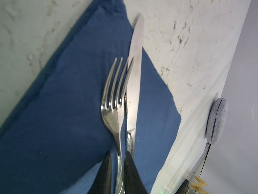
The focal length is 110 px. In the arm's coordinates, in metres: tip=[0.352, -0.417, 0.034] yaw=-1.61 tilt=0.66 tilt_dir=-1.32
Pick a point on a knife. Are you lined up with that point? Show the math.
Knife: pixel (134, 67)
Spot straight below the gripper: (113, 153)
Error right in the picture: about 0.022 m
Error up in the picture: about 0.071 m
Picture right, in the arm's axes = (cos(yaw), sin(yaw)) = (cos(-1.61), sin(-1.61)) = (-0.039, -0.999)
Picture up, in the arm's axes = (-sin(yaw), cos(yaw)) = (0.999, -0.039)
Move = error right * picture right + error up * picture up = 0.022 * (-0.039, -0.999) + 0.071 * (0.999, -0.039) = (0.070, -0.025) m
Target = tip + move = (0.352, -0.417) + (0.070, -0.025) = (0.422, -0.442) m
Distance to move = sqrt(0.070^2 + (-0.025)^2) = 0.074 m
Lined up (within 0.02 m)? 0.074 >= 0.02, so no
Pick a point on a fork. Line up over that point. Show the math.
Fork: pixel (112, 104)
Spot straight below the gripper: (113, 153)
Error right in the picture: about 0.000 m
Error up in the picture: about 0.045 m
Picture right, in the arm's axes = (cos(yaw), sin(yaw)) = (cos(-1.61), sin(-1.61)) = (-0.039, -0.999)
Picture up, in the arm's axes = (-sin(yaw), cos(yaw)) = (0.999, -0.039)
Move = error right * picture right + error up * picture up = 0.000 * (-0.039, -0.999) + 0.045 * (0.999, -0.039) = (0.045, -0.002) m
Target = tip + move = (0.352, -0.417) + (0.045, -0.002) = (0.397, -0.419) m
Distance to move = sqrt(0.045^2 + (-0.002)^2) = 0.045 m
Lined up before the move (within 0.02 m)? 0.045 >= 0.02, so no
